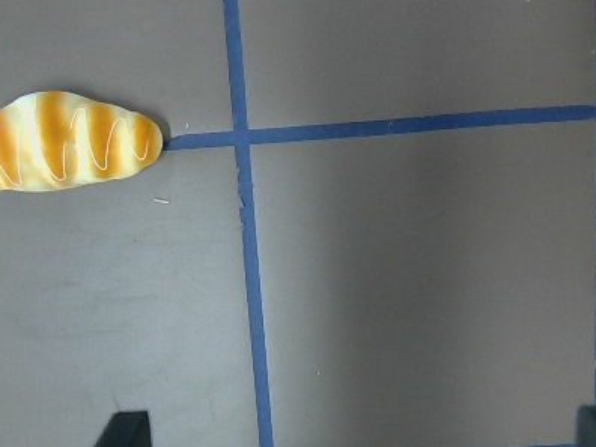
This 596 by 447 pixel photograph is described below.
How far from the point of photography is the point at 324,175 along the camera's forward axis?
0.479 metres

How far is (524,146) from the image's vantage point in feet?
1.545

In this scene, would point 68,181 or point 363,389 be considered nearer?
point 68,181

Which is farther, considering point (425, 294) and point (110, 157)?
point (425, 294)

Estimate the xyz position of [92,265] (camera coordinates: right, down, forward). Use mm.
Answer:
(-143, 30, 494)

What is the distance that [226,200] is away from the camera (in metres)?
0.484

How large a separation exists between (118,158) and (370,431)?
0.851 ft

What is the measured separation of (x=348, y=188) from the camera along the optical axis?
480 mm

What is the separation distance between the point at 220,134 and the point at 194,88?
3.5 centimetres

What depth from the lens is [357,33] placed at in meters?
0.465

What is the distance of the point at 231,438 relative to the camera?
50.9 centimetres

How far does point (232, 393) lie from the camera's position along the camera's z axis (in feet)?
1.653

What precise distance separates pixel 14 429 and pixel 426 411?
30.1 centimetres

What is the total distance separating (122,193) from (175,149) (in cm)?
4.7

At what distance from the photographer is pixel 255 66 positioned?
47.1cm

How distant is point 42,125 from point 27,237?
90 millimetres

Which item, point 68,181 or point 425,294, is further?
point 425,294

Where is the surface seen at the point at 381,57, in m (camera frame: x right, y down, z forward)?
(0.055, -0.109, 0.467)

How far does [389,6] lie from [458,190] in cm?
12.9

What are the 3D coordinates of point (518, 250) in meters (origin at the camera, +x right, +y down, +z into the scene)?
(0.152, 0.019, 0.481)

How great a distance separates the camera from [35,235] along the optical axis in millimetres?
492
